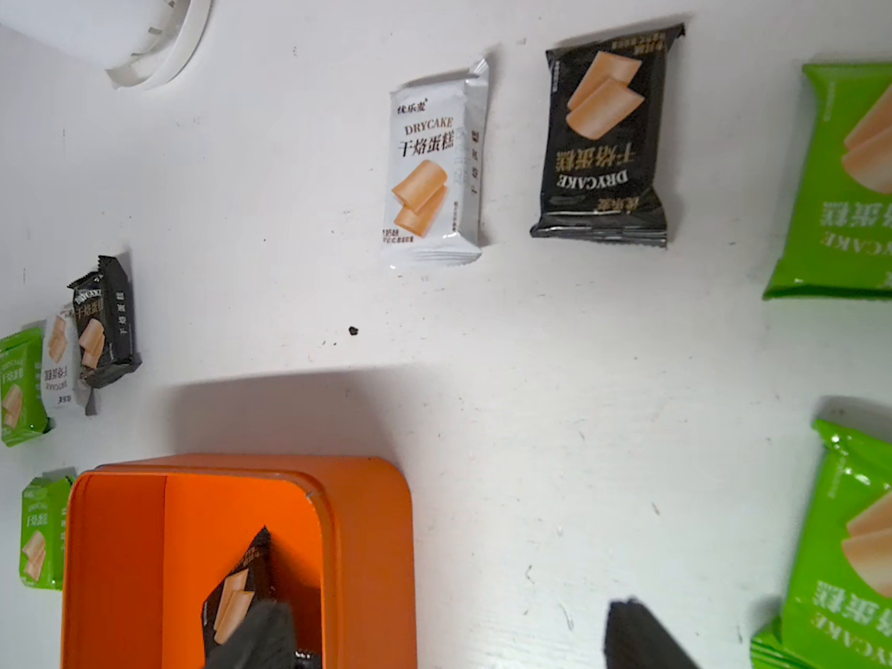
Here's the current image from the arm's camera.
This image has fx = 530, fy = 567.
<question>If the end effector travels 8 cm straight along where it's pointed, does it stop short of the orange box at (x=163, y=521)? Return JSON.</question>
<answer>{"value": true}</answer>
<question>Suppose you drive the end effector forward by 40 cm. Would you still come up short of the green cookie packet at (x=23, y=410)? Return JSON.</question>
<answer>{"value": false}</answer>
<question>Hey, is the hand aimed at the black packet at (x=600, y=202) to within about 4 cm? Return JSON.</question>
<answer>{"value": false}</answer>
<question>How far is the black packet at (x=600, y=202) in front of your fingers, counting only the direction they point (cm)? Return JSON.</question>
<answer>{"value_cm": 13.8}</answer>
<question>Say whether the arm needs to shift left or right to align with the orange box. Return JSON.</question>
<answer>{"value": "left"}</answer>
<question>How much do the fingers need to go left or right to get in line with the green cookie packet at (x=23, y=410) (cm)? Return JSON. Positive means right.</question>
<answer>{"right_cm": -32.6}</answer>
